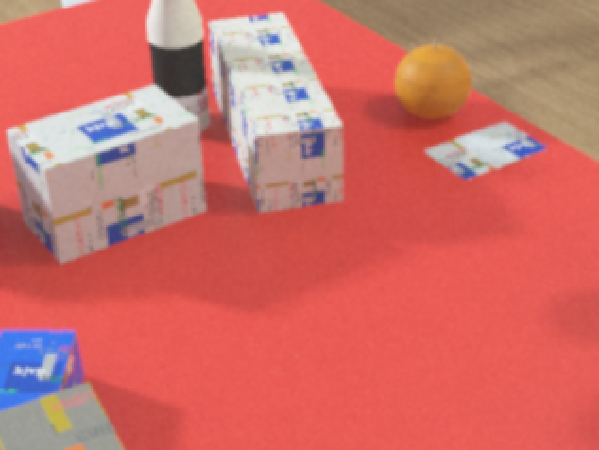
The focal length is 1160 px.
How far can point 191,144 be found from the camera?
847 millimetres

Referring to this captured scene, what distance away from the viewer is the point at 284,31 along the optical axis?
99.1 cm

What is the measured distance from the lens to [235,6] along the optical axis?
1.201m

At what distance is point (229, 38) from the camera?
0.981m

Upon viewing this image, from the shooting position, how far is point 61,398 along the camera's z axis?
1.412 ft

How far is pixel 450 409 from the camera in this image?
69.8 cm

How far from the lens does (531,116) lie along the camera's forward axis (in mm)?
2870

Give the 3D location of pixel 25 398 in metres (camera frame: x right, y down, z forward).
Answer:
(-0.156, 0.098, 0.658)

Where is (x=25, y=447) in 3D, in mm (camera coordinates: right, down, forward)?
(-97, 79, 409)

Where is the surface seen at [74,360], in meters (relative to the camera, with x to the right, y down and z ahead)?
(-0.137, 0.082, 0.703)

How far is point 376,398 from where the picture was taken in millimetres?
707

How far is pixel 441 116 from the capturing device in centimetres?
97.9
